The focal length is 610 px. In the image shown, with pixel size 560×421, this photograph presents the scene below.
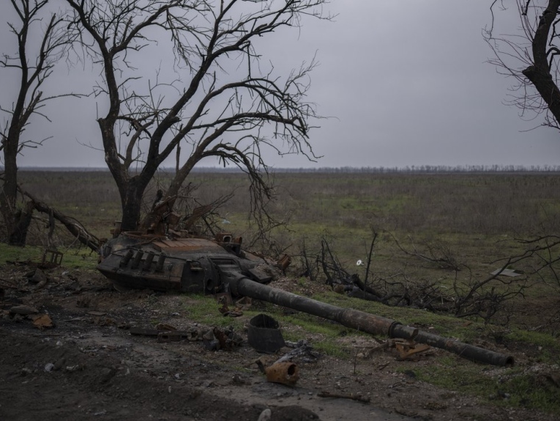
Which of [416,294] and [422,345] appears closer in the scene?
[422,345]

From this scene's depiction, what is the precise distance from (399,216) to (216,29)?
681 inches

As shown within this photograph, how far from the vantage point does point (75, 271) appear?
40.0 feet

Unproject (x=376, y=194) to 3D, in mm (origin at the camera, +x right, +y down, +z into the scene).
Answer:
(6472, -1053, 40591)

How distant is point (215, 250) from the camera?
33.1 feet

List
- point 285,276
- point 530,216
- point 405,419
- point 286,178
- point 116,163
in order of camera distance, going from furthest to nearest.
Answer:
1. point 286,178
2. point 530,216
3. point 116,163
4. point 285,276
5. point 405,419

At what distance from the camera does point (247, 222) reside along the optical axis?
84.3ft

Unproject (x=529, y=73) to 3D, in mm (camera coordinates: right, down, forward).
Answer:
(3447, -1885, 8327)

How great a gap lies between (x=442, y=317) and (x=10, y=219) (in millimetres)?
12223

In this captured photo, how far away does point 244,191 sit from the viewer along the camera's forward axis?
4760 centimetres

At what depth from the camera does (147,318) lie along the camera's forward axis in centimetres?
841

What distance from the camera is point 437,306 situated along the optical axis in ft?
37.6

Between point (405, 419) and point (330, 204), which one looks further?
point (330, 204)

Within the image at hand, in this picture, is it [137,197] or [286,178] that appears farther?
[286,178]

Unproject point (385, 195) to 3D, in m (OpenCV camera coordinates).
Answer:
(6.88, -0.98, 39.52)

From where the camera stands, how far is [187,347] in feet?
23.0

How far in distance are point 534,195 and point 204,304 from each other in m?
31.8

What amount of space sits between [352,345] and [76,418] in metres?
3.32

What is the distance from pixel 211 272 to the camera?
9.51 meters

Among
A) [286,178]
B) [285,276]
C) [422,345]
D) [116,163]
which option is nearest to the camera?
[422,345]

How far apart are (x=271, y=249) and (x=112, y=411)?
9325 mm

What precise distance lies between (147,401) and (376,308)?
4.85 m

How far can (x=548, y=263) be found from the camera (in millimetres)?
8314
